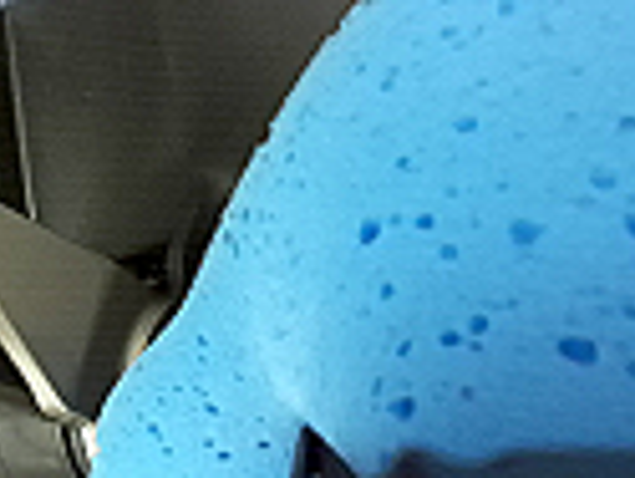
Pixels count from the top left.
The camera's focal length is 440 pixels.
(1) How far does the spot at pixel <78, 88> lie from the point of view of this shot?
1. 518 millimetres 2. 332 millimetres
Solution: 2
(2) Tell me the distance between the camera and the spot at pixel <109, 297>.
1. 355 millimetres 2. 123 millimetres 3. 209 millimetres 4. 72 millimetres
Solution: 3
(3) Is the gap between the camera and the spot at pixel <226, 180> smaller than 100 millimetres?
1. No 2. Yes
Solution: 1
